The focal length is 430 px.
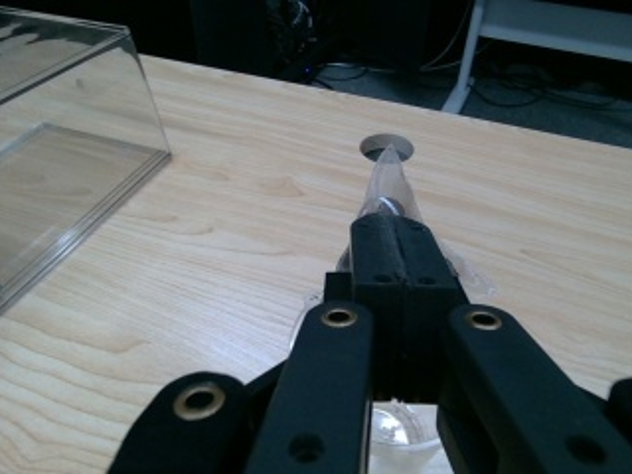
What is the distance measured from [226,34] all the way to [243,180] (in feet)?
4.163

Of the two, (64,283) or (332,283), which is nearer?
(332,283)

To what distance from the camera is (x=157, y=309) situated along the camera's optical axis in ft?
0.917

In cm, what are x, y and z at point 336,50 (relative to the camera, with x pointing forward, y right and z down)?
(193.5, 9.7, -84.4)

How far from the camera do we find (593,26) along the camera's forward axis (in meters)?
1.448

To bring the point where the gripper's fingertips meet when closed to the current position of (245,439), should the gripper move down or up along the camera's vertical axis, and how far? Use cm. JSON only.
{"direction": "down", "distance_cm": 2.1}

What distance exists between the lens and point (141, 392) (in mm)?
241

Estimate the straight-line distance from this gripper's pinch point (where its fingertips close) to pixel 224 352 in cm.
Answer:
17.2

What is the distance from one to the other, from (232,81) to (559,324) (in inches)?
16.34

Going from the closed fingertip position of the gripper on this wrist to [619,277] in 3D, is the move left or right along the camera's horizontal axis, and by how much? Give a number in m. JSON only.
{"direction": "right", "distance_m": 0.192}

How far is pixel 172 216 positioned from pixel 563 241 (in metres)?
0.297

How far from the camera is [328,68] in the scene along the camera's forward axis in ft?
6.345

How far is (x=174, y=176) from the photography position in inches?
14.76

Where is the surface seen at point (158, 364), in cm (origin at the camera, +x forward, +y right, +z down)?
(25.2, -8.9, 7.3)

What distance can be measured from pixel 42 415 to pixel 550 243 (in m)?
0.335

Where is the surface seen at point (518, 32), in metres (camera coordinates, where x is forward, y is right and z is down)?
(1.532, 0.754, -0.762)

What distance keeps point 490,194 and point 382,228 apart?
26.3cm

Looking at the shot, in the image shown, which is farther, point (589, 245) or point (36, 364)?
point (589, 245)

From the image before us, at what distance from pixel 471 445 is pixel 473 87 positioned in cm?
198.2

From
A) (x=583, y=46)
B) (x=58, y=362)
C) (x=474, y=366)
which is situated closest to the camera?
(x=474, y=366)

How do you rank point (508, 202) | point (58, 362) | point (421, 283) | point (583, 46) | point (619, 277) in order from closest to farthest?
point (421, 283)
point (58, 362)
point (619, 277)
point (508, 202)
point (583, 46)

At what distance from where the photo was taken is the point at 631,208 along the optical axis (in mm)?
327

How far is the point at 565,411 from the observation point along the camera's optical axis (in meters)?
0.051

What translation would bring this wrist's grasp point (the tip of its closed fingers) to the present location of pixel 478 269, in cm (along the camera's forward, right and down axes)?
(18.0, 9.6, 1.6)

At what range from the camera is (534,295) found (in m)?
0.273

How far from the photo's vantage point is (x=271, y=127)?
42.6cm

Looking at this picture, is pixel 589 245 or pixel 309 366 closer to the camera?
pixel 309 366
